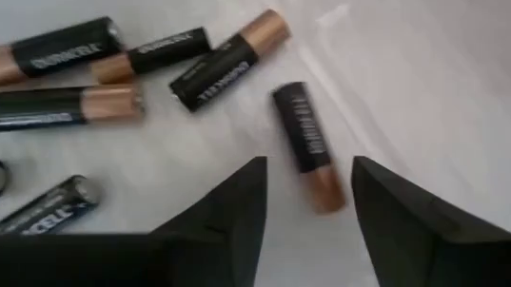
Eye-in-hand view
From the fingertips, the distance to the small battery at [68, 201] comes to 0.082m.
